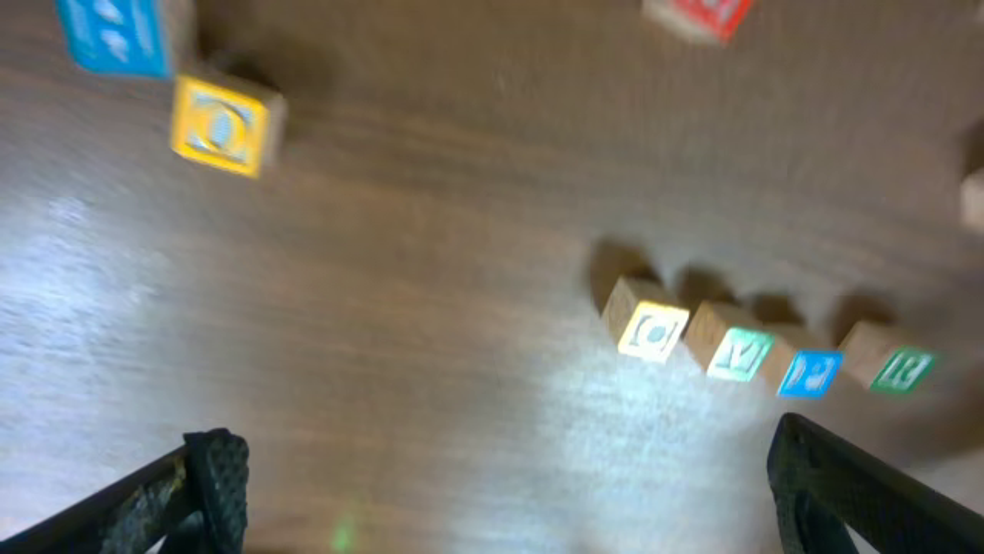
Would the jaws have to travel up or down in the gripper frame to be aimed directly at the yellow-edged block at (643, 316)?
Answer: You'd move down.
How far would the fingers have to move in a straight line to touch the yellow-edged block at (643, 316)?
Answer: Around 7.0 inches, I'd say.
